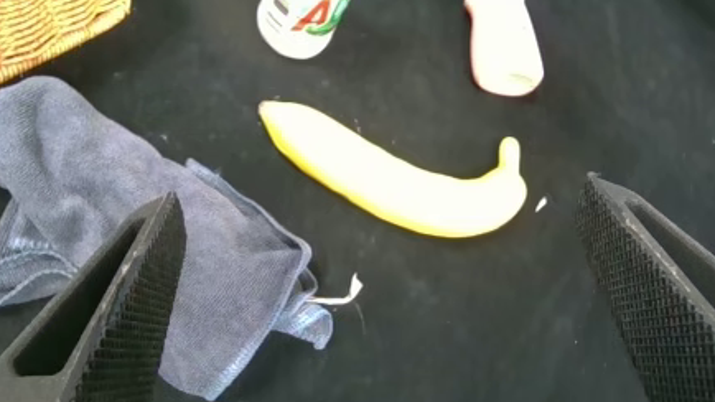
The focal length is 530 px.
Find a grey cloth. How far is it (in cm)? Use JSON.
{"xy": [81, 172], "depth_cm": 24.3}
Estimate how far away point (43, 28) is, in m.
0.274
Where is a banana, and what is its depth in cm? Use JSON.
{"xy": [437, 205], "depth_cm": 31.6}
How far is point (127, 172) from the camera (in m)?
0.249
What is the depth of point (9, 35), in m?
0.260
